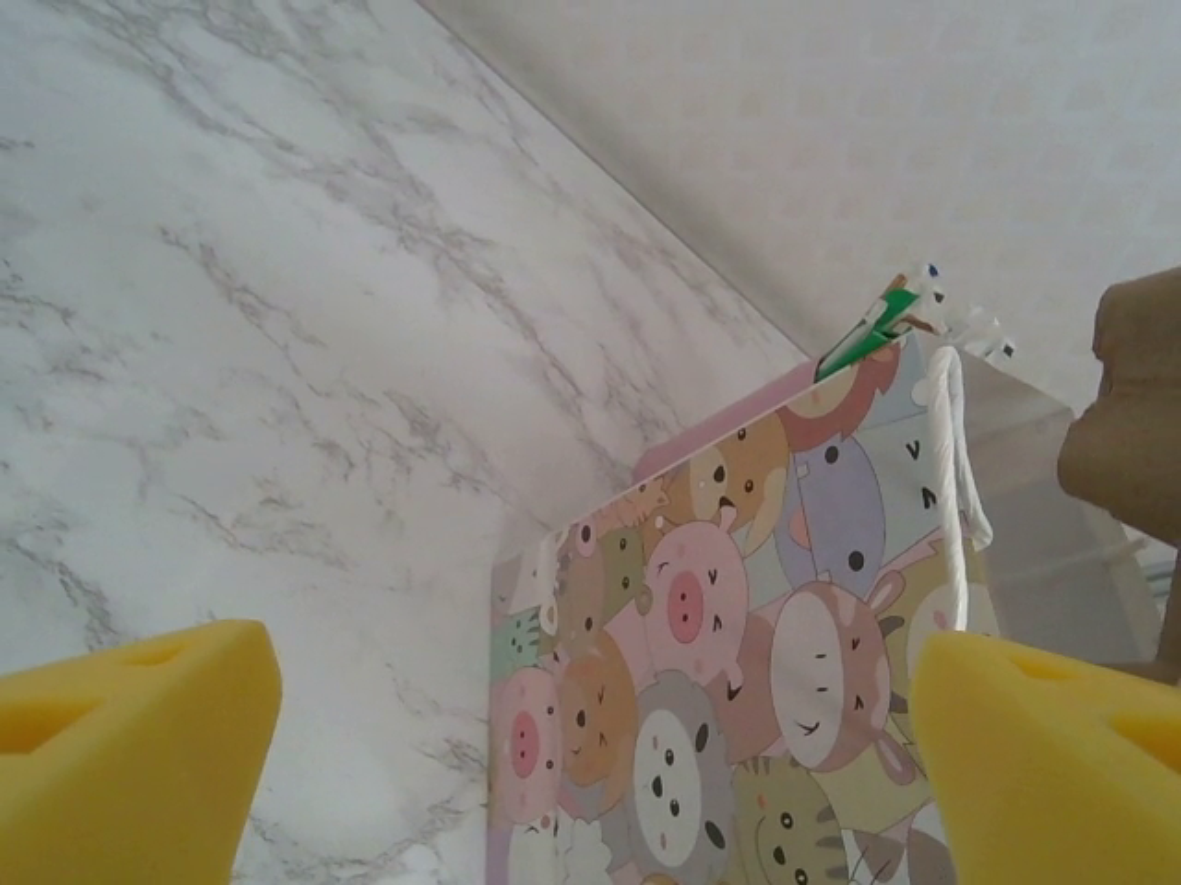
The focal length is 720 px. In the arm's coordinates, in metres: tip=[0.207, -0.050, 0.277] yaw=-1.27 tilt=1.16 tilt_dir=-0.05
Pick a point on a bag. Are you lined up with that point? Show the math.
Bag: pixel (737, 683)
Going straight down, the gripper lands at: (173, 785)
Error right in the image ≈ 0.134 m
Error up in the image ≈ 0.031 m
Image right, in the arm's axes = (cos(yaw), sin(yaw)) = (cos(-1.27), sin(-1.27)) = (0.296, -0.955)
Image up, in the arm's axes = (-sin(yaw), cos(yaw)) = (0.955, 0.296)
Move = error right × image right + error up × image up = 0.134 × (0.296, -0.955) + 0.031 × (0.955, 0.296) = (0.069, -0.119) m
New position = tip + move = (0.207, -0.050) + (0.069, -0.119) = (0.276, -0.169) m
Distance to move = √(0.069² + (-0.119)²) = 0.138 m
Lined up (within 0.02 m)? 0.138 ≥ 0.02, so no
